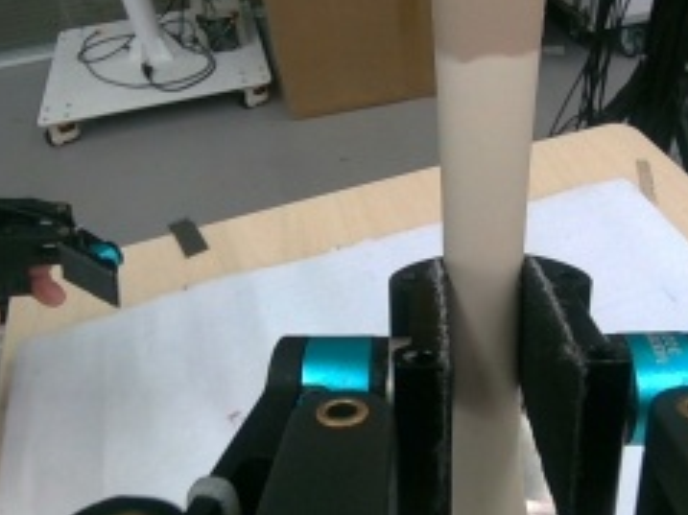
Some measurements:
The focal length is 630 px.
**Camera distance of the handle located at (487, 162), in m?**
Approx. 0.092m.

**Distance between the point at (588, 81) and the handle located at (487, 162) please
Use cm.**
Approx. 128.4cm.

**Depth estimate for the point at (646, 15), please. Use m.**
Approx. 1.908m.

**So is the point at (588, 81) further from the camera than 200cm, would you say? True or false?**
False.

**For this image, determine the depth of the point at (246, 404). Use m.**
Approx. 0.412m.

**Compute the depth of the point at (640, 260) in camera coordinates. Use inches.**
Approx. 18.0in.

